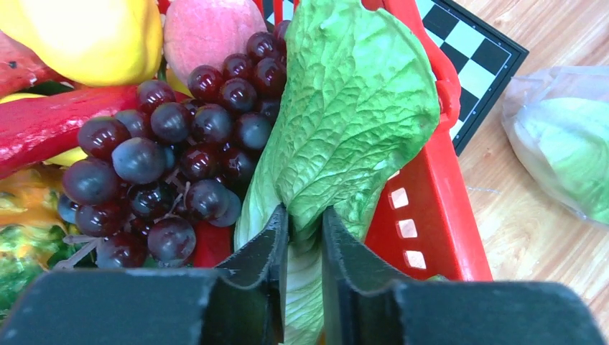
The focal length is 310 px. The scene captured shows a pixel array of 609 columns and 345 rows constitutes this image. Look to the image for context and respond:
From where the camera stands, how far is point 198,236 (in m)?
0.160

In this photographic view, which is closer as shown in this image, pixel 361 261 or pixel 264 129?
pixel 361 261

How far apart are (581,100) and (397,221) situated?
0.913 ft

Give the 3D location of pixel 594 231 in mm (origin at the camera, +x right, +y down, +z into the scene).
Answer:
(333, 66, 360)

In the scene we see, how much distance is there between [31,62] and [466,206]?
0.251m

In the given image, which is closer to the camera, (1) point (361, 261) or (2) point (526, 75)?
(1) point (361, 261)

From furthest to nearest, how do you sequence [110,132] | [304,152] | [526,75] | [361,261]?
[526,75], [110,132], [304,152], [361,261]

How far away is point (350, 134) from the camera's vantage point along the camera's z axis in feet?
0.345

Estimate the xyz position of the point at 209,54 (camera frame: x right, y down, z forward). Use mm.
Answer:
(-59, -70, 180)

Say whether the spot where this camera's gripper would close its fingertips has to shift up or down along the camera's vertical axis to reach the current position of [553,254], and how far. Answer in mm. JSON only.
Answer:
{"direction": "down", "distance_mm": 73}

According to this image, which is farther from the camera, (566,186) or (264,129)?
(566,186)

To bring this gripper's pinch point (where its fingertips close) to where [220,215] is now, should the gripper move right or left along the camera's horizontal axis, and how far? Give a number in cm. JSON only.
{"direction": "left", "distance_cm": 4.3}

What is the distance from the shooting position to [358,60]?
9.9 cm

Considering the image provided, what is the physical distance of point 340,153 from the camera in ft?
0.358

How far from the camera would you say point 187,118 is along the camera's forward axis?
14.9 centimetres

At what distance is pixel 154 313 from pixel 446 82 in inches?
5.05

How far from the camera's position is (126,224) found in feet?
0.488

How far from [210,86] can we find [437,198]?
12.4cm

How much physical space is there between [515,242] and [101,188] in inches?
15.84

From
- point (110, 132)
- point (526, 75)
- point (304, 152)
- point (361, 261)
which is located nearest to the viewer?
point (361, 261)

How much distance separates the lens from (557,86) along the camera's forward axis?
1.078 ft

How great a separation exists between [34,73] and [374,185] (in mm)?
211

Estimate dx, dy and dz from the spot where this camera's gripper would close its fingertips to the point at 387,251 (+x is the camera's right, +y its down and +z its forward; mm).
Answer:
(47, 28, 35)

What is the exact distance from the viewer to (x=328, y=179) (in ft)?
0.377

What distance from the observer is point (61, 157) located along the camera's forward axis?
166 millimetres

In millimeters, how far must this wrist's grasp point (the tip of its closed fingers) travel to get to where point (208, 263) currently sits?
58

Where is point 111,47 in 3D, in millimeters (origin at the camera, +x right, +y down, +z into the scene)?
(-102, -66, 157)
